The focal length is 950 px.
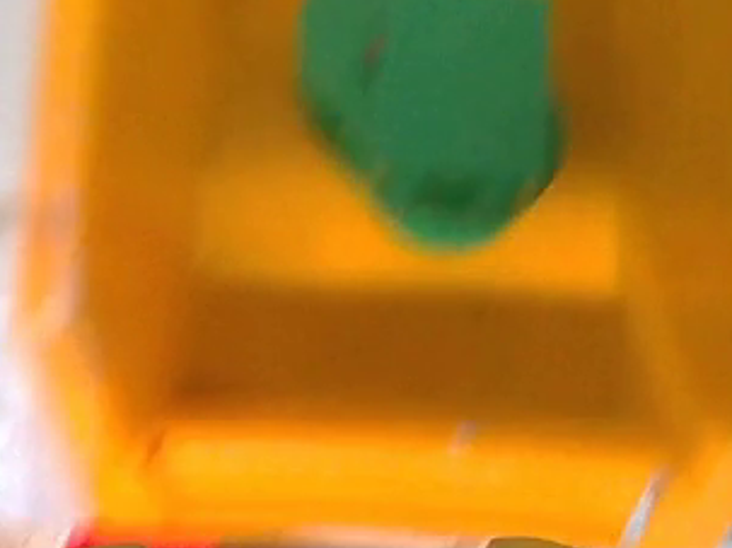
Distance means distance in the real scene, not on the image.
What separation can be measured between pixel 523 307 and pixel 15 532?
0.421ft

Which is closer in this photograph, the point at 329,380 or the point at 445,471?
the point at 445,471

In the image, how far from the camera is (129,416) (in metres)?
0.168

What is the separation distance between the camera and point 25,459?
0.589ft

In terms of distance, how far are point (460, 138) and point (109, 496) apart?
0.303ft

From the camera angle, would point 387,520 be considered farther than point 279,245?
No

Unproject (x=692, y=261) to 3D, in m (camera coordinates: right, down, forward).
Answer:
(0.060, -0.002, 0.178)

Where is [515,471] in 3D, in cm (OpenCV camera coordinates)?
(2.7, 3.6, 17.4)

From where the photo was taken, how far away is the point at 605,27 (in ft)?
0.729

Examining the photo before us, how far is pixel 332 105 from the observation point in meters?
0.187

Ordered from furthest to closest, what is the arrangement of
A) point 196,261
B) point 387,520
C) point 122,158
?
point 196,261
point 387,520
point 122,158

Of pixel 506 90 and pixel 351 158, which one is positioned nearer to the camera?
pixel 506 90

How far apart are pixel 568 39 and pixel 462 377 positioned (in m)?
0.083

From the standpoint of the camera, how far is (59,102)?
14.4 cm

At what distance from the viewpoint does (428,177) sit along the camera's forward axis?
0.565 ft

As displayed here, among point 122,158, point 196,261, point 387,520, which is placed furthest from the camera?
point 196,261

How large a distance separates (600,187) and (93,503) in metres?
0.130

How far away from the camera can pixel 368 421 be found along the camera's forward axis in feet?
0.586

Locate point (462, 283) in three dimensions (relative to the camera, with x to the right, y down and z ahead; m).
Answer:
(0.022, 0.002, 0.218)

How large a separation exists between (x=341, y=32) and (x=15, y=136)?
71 millimetres

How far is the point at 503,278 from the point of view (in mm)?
218

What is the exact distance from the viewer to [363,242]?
0.717ft

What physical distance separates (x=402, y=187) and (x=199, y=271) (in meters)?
0.062
